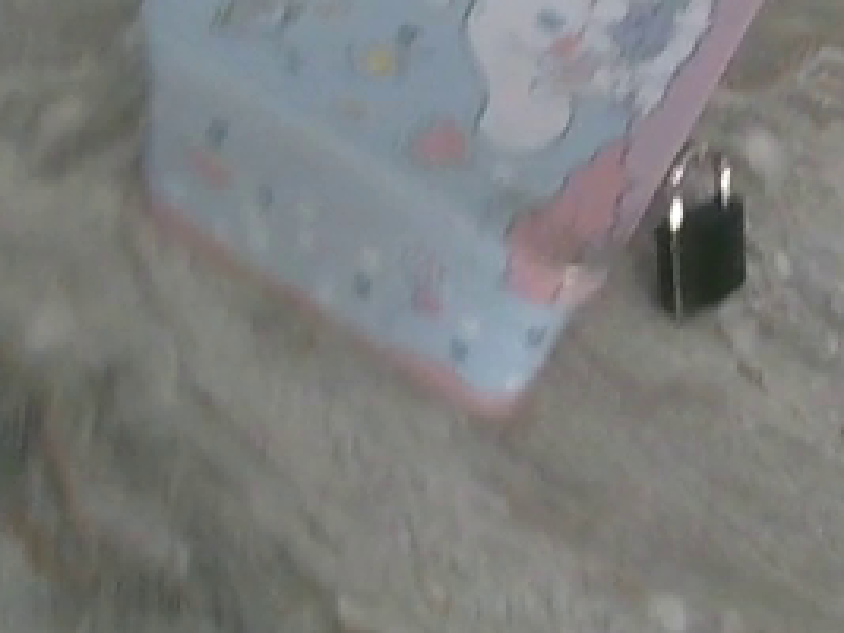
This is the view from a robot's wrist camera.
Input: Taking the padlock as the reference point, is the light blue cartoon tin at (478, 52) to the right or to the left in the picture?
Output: left
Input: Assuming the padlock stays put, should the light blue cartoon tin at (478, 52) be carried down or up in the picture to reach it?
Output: down
